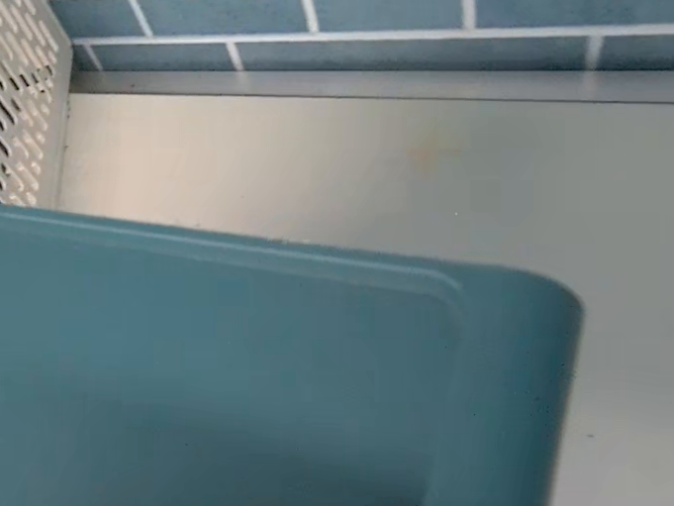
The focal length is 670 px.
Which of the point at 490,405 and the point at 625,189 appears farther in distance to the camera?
the point at 625,189

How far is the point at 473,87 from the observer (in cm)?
44.2

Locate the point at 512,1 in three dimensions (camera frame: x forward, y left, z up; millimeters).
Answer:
(409, -86, 124)

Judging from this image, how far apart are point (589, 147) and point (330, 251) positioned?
32.0 centimetres

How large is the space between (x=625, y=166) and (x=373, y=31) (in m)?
0.160

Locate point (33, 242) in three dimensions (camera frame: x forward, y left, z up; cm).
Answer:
(12.5, 6.1, 0.2)

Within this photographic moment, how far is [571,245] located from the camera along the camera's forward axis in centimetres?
37.4

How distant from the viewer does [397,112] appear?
0.436 m

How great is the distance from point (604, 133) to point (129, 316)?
0.344m

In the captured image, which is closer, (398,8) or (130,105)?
(398,8)

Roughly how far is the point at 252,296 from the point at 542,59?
36.2 centimetres

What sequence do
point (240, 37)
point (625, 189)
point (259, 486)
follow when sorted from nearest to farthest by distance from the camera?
point (259, 486) → point (625, 189) → point (240, 37)

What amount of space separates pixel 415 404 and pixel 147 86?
0.449 meters

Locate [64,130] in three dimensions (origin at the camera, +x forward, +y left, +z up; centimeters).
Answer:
(47.7, 20.4, 8.7)

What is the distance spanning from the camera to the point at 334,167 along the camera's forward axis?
1.390ft

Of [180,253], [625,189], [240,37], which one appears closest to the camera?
[180,253]

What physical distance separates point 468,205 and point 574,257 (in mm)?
58

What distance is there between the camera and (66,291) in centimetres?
11.7

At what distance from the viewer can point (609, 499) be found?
0.307 metres

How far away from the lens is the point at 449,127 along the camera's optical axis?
425mm

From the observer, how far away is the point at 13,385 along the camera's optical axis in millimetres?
108

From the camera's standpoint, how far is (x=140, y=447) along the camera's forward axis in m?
0.099

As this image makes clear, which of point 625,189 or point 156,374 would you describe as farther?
point 625,189
